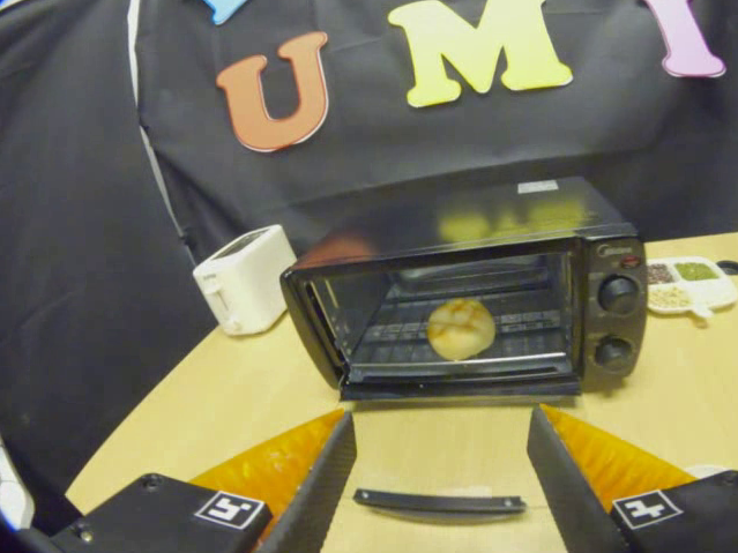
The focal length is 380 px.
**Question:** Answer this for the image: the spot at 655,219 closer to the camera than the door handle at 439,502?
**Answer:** No.

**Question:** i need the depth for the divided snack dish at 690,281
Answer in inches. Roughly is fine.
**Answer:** It's 15 in away.

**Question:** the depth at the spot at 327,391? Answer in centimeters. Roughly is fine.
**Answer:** 44 cm from the camera.

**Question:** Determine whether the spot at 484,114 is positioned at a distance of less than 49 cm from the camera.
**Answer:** No.

